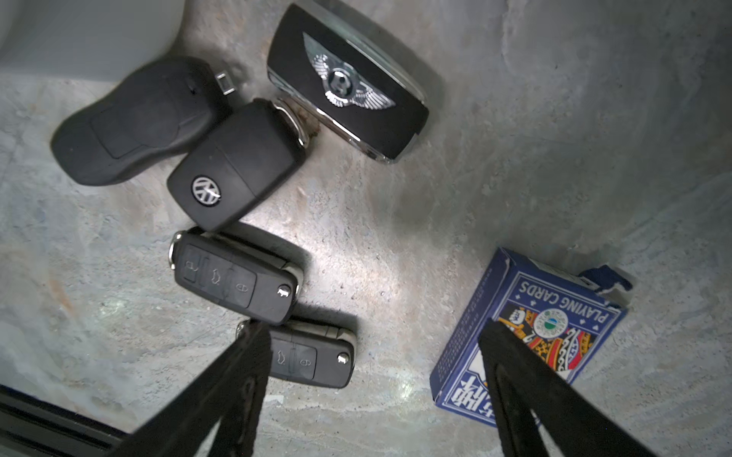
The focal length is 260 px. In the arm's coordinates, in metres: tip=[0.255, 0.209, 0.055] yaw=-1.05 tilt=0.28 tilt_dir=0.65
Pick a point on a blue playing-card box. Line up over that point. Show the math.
Blue playing-card box: at (554, 316)
Where the gripper would land: (374, 303)
Gap right in the picture ≈ 0.089 m
Gap up in the picture ≈ 0.004 m
Picture right, in the arm's axes = (cos(yaw), sin(yaw)) = (cos(-1.05), sin(-1.05)) = (0.498, -0.867)
Picture up, in the arm's axes = (-sin(yaw), cos(yaw)) = (0.867, 0.498)
Move = gap right × picture right + gap up × picture up = 0.089 × (0.498, -0.867) + 0.004 × (0.867, 0.498) = (0.048, -0.075) m
New position = tip + move = (0.255, 0.209) + (0.048, -0.075) = (0.303, 0.134) m
Distance to move = √(0.048² + (-0.075)²) = 0.089 m
Already lined up (within 0.02 m)? 0.089 ≥ 0.02, so no
